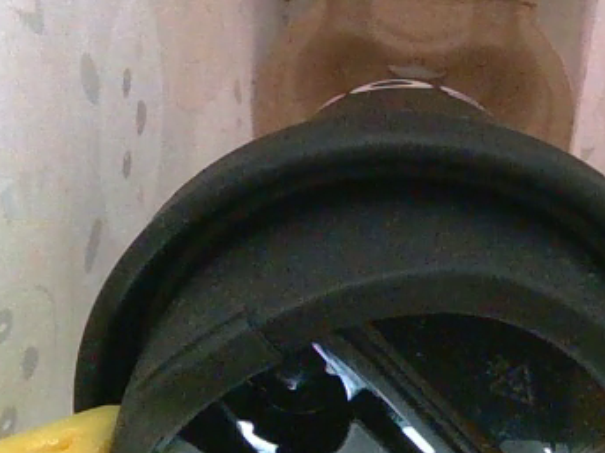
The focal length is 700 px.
* **camera depth of the point at (318,448):** 78mm.
* **distance from the point at (438,307) to the point at (547,30):** 175mm.
* **deeper of the point at (547,30) and the point at (438,307):** The point at (547,30).
* **the point at (381,385) depth:** 74mm.
* **the point at (373,302) depth (from camera):** 68mm.
* **point-to-point distance the point at (318,448)–the point at (247,411):** 9mm.
* **range to the point at (247,411):** 78mm.
